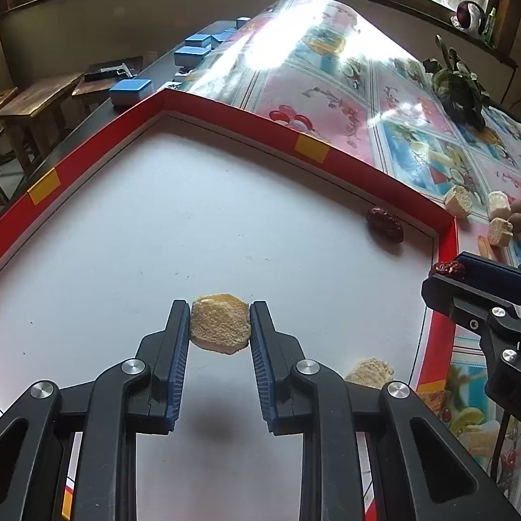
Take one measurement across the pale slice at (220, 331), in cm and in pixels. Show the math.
Real size ≈ 2.4 cm
Edges: (220, 293), (220, 353)
Size in pixels = 353 - 293 = 60 px
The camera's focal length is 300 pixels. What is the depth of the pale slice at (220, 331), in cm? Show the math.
Depth = focal length · real size / size in pixels = 300 · 2.4 / 60 = 12.0 cm
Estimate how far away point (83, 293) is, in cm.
15.6
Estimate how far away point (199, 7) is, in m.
1.00
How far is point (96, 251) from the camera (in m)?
0.17
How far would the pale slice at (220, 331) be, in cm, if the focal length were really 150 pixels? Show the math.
Depth = focal length · real size / size in pixels = 150 · 2.4 / 60 = 6.0 cm
